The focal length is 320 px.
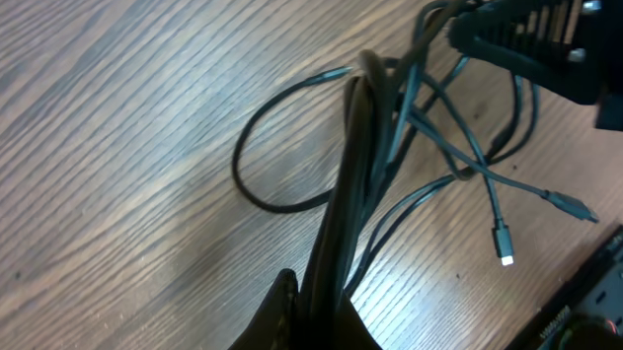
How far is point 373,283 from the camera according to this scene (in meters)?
0.303

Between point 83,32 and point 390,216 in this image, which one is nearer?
point 83,32

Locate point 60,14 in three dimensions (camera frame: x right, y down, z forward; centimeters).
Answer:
(-18.2, -11.7, 23.1)

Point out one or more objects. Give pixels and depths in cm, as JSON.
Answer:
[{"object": "dark rail", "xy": [577, 287], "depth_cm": 34.8}]

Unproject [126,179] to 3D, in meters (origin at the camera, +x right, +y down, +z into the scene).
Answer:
(-0.143, 0.004, 0.248)

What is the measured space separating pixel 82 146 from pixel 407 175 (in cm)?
27.2

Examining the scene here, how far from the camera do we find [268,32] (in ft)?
0.872

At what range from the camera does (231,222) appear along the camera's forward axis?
269mm

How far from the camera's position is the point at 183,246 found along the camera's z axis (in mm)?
261

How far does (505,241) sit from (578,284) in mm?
110

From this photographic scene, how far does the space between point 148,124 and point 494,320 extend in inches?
15.25

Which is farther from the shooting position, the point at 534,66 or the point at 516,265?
the point at 516,265

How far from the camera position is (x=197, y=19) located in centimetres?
25.3

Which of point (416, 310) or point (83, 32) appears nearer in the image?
point (83, 32)

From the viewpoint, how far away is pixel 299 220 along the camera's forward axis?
28.2 cm

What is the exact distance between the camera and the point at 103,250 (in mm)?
247

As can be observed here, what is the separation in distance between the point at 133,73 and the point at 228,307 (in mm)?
204

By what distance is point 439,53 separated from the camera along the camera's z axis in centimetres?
30.4
